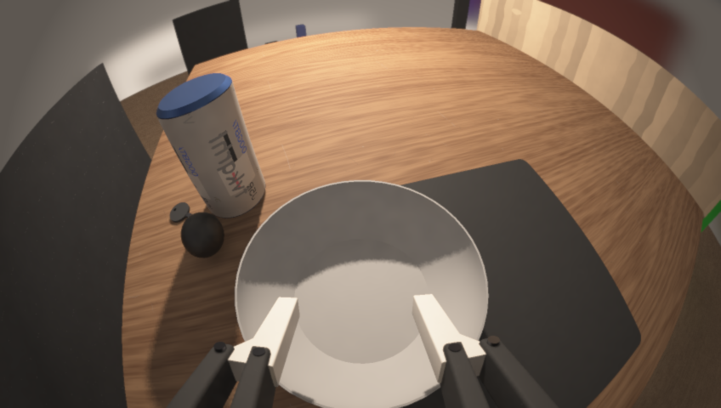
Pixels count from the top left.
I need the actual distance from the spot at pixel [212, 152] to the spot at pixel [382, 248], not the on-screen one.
15.1 cm

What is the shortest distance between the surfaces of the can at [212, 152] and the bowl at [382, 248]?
5.3 cm

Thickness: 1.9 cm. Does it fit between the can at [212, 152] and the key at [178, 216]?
no

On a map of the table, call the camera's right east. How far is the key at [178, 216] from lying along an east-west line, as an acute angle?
3 degrees

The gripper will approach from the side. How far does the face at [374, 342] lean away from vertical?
90 degrees

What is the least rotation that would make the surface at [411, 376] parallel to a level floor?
44 degrees

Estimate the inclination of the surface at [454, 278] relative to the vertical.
46 degrees

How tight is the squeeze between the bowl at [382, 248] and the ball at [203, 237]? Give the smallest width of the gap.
4.6 cm

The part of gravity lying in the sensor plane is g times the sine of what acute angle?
40 degrees

